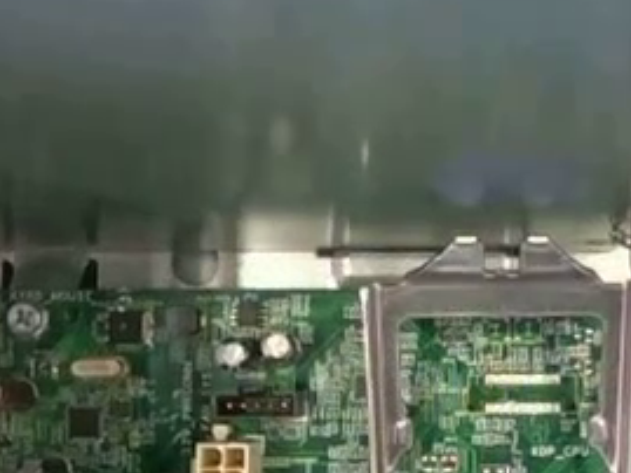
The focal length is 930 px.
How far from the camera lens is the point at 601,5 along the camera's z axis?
0.063 m

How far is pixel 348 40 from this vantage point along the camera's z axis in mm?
73

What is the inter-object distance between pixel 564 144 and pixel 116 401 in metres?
0.118

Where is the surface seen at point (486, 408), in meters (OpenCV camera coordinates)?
(0.034, 0.034, 0.179)

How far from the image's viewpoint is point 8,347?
19.4 cm

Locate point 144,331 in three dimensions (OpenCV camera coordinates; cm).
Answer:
(-3.3, 1.9, 19.0)

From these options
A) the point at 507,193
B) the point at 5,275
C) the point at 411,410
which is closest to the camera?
the point at 507,193

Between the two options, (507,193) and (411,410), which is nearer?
(507,193)

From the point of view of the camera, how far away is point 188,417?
18.7cm

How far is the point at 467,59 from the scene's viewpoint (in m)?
0.076

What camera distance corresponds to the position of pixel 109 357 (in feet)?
0.626

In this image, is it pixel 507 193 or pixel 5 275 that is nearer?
pixel 507 193

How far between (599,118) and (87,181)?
0.070m

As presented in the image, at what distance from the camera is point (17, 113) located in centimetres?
9.8

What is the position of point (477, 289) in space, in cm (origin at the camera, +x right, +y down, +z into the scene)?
(2.8, 0.9, 15.7)

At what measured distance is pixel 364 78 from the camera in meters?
0.082

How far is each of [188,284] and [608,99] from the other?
0.125 meters

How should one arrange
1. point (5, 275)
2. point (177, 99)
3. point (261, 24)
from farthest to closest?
point (5, 275) > point (177, 99) > point (261, 24)

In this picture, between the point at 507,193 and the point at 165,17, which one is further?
the point at 507,193

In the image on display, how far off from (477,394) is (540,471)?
0.065ft

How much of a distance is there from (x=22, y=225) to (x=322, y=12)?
0.116 meters

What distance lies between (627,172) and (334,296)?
0.083m

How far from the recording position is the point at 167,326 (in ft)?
0.620
